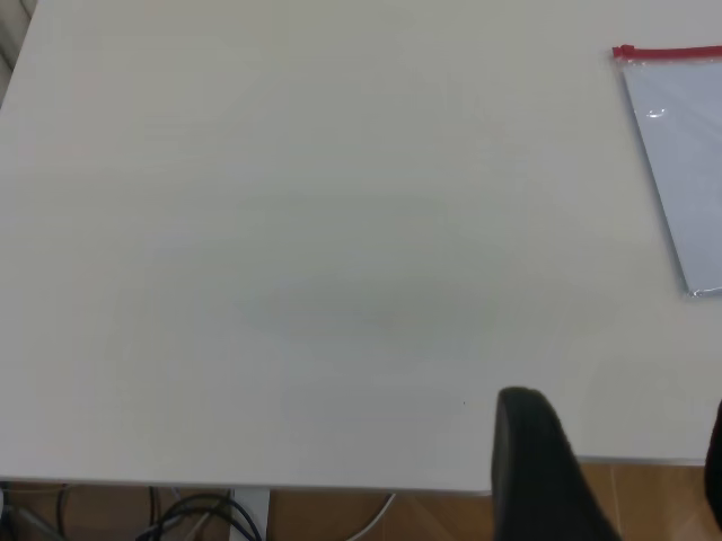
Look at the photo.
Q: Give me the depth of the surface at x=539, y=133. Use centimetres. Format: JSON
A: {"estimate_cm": 56.9}
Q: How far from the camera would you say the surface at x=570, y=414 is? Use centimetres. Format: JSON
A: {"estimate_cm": 47.0}
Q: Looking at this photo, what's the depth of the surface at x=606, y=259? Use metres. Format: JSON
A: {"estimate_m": 0.520}
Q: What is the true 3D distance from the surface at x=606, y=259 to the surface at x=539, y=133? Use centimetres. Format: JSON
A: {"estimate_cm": 12.2}
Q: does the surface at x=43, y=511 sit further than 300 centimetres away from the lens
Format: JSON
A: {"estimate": false}
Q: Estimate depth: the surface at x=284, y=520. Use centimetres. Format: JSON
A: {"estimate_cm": 126.4}
